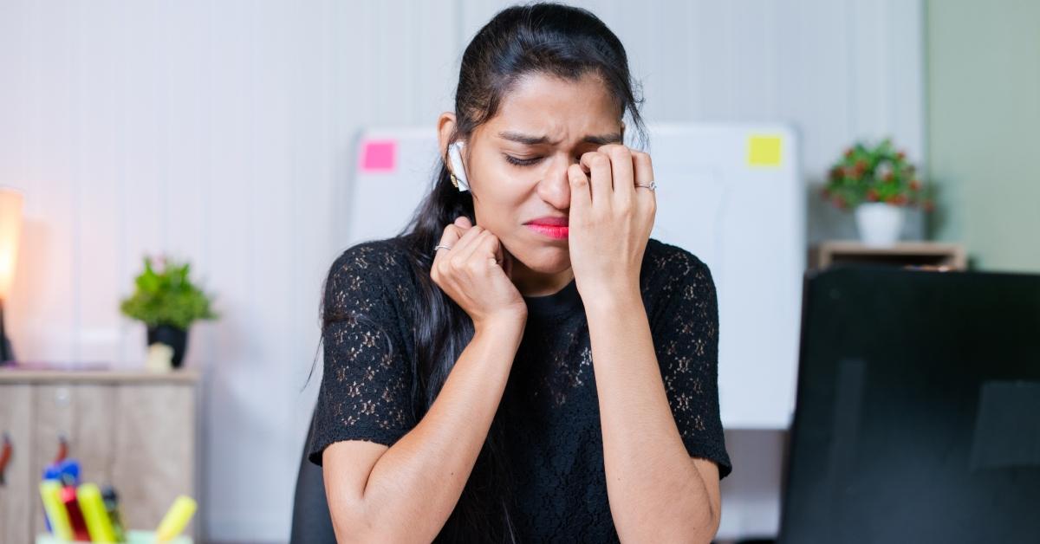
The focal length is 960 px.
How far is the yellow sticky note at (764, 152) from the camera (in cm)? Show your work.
Edge pixels: (746, 149), (782, 149)
Actual size ≈ 10.5 cm
Size in pixels = 782 − 746 = 36 px
Depth = focal length × actual size / size in pixels = 960 × 10.5 / 36 = 280.0 cm
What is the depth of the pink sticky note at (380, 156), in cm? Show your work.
Edge pixels: (360, 156), (396, 156)
Actual size ≈ 10.5 cm
Size in pixels = 396 − 360 = 36 px
Depth = focal length × actual size / size in pixels = 960 × 10.5 / 36 = 280.0 cm
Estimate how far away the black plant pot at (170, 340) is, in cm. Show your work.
Edge pixels: (172, 324), (172, 368)
Actual size ≈ 12.0 cm
Size in pixels = 368 − 324 = 44 px
Depth = focal length × actual size / size in pixels = 960 × 12.0 / 44 = 261.8 cm
